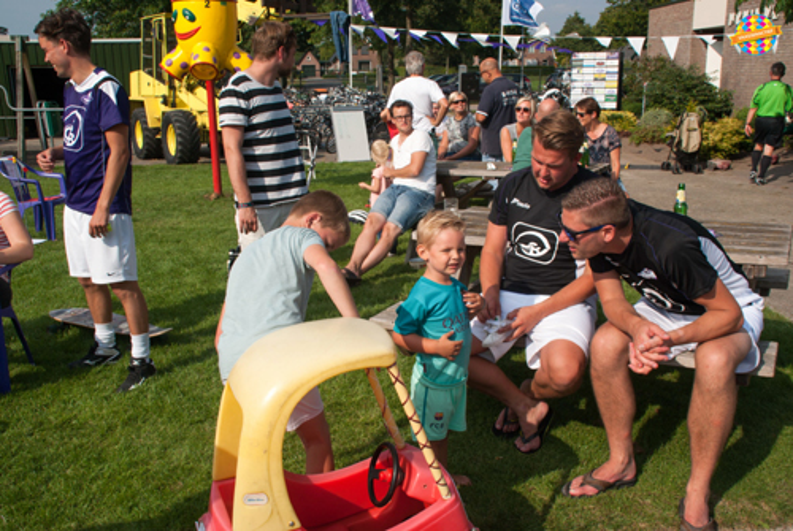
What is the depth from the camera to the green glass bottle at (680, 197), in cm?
437.5
